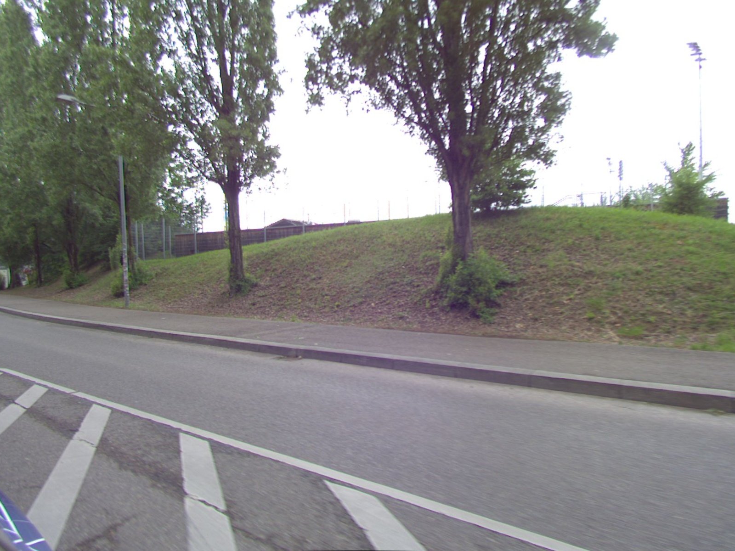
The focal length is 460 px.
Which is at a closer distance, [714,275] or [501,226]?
[714,275]

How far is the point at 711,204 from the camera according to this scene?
48.6 ft

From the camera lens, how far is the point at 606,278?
11023mm

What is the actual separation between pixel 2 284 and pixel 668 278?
55205 millimetres

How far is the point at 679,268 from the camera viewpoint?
1046 cm

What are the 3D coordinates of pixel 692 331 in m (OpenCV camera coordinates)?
(6.18, 1.04, 8.83)

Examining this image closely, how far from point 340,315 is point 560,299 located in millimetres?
6108

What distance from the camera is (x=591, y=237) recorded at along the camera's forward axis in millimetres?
12983

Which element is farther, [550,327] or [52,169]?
[52,169]

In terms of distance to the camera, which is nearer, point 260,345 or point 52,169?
point 260,345

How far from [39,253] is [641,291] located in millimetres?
47883

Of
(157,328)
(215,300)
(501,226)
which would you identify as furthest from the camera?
(215,300)

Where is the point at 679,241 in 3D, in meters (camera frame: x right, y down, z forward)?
(7.83, -0.83, 11.62)

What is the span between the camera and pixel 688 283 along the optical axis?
9.98 m

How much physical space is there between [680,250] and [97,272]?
35461 mm

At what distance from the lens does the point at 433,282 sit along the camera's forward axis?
13.7m

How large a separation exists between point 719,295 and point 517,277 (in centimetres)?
424

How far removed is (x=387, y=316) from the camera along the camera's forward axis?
1266 centimetres

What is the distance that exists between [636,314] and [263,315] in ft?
35.4

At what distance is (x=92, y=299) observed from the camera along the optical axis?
25495 mm

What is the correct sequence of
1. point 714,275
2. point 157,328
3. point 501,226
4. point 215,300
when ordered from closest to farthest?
point 714,275 → point 157,328 → point 501,226 → point 215,300

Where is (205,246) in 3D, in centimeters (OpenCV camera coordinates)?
(-1072, -183, 3011)

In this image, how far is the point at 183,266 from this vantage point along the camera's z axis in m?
24.7
